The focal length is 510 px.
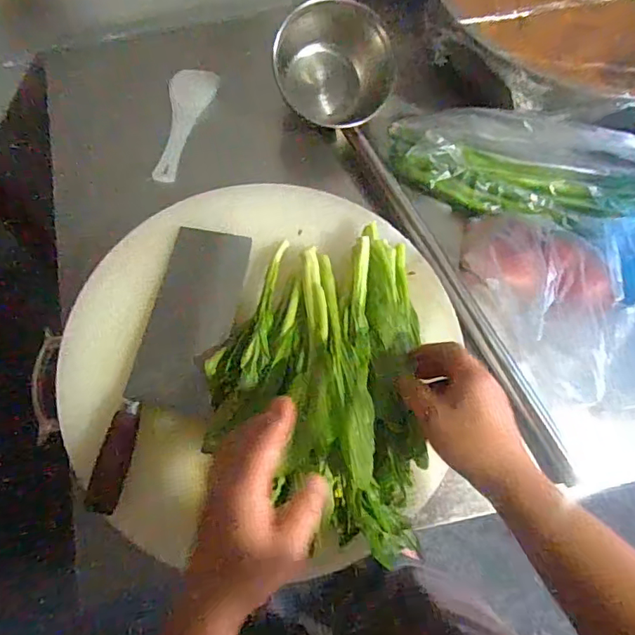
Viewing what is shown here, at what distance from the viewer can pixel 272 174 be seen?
776mm

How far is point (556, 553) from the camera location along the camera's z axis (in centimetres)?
37.9

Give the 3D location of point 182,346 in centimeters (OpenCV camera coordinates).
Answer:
(-14.3, 3.1, 52.9)

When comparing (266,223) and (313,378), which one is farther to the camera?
(266,223)

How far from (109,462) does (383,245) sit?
0.350 meters

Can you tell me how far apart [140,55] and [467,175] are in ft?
1.990

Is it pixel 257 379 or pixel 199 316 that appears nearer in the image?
pixel 257 379

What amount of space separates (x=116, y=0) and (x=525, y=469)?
0.917m

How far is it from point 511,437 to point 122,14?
886 millimetres

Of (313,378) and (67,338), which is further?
(67,338)

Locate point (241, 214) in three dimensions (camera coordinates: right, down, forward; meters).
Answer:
(-0.089, -0.120, 0.590)

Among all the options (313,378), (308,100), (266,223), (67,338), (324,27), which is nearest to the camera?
(313,378)

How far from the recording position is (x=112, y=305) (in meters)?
0.531

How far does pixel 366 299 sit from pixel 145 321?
234 mm

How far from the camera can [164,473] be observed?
0.492 m

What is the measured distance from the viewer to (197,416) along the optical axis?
1.677 ft

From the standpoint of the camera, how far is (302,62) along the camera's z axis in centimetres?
68.3

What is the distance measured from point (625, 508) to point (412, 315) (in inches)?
51.34

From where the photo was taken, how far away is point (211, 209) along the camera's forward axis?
58.9 centimetres

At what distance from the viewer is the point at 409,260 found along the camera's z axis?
0.576 meters

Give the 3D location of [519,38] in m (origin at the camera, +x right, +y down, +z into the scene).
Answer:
(0.278, -0.388, 0.734)

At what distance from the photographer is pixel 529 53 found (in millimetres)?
736

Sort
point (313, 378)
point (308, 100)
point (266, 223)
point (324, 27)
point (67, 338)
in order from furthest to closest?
point (308, 100) → point (324, 27) → point (266, 223) → point (67, 338) → point (313, 378)
